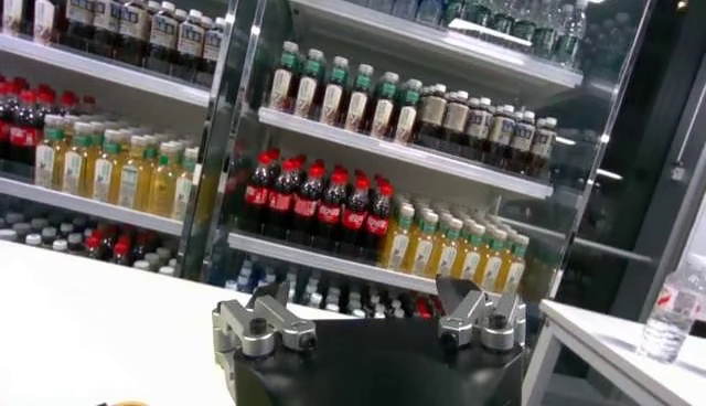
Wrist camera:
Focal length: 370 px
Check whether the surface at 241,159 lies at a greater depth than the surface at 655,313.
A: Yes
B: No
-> A
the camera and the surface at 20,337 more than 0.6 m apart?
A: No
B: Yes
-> A
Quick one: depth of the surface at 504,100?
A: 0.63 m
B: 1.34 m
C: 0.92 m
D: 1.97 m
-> B
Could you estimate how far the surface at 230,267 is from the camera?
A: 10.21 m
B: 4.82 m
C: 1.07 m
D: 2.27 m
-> C
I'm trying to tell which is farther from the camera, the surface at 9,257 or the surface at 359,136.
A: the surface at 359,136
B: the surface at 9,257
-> A
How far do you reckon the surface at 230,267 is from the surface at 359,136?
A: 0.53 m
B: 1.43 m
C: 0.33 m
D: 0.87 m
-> A
